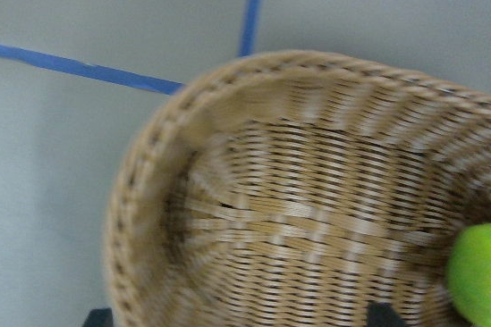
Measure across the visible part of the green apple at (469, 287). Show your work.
Actual span ≈ 6.5 cm
Opposite edges: (469, 227), (469, 320)
Span in pixels = 320 - 227 = 93 px
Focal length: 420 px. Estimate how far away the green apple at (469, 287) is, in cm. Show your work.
Depth = focal length · actual span / span in pixels = 420 · 6.5 / 93 = 29.4 cm
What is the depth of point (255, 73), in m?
0.240
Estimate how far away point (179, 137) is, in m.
0.249
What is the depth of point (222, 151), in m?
0.298
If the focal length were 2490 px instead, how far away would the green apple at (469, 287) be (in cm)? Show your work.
Depth = focal length · actual span / span in pixels = 2490 · 6.5 / 93 = 174.0 cm
